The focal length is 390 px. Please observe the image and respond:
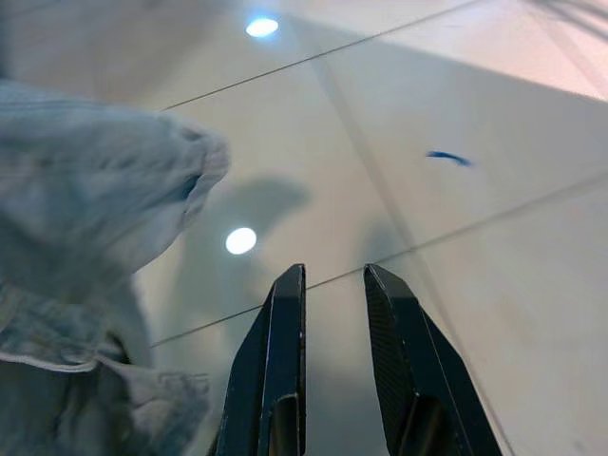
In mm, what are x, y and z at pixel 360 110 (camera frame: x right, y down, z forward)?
(137, -280, 961)

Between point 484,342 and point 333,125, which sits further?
point 333,125

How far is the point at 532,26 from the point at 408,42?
31.8 centimetres

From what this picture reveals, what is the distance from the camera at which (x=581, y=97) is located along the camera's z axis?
91.0cm

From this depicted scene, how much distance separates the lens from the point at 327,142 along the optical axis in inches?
36.89

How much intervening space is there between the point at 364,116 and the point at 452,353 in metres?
0.930

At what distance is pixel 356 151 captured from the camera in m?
0.920

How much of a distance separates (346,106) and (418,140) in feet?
0.651

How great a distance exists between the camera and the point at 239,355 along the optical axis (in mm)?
77

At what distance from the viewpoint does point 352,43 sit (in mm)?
1049

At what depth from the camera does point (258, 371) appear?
0.235 feet

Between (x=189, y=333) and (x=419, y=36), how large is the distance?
0.945 meters

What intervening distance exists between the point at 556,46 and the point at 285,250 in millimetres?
849

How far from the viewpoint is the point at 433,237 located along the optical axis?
833 millimetres

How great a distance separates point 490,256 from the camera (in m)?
0.809

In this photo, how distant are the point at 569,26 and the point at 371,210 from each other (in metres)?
0.716

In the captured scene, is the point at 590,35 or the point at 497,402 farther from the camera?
the point at 590,35

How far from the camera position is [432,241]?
2.724 feet

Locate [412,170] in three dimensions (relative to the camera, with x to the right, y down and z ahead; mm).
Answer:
(247, -121, 890)

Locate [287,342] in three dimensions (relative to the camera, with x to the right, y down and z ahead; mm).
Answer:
(-4, 24, 77)

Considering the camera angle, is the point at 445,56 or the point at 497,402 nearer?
the point at 497,402
